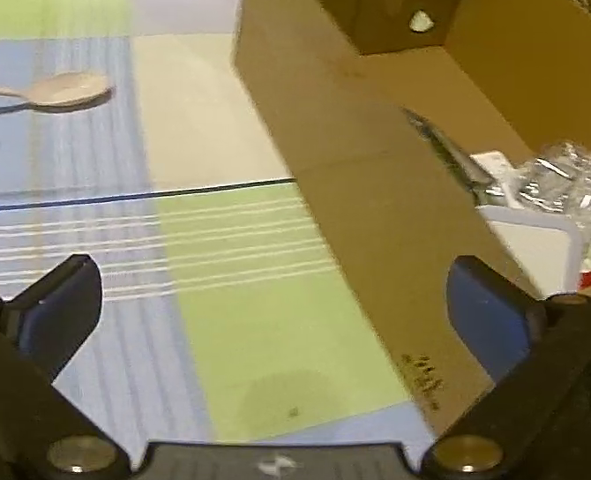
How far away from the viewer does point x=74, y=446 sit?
0.066 m

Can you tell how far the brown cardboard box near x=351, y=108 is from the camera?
0.346 m

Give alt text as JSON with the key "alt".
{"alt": "Wrist-camera view of a gripper over a checked tablecloth, with a spoon and an open cardboard box"}

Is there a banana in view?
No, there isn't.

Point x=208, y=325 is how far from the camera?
0.366 m

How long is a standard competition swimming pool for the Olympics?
50 metres

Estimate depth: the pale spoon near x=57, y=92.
0.451 m

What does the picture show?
A gripper's two dark fingers are above a green, blue and cream checked cloth, with a pale spoon at the upper left and an open cardboard box holding assorted items on the right.

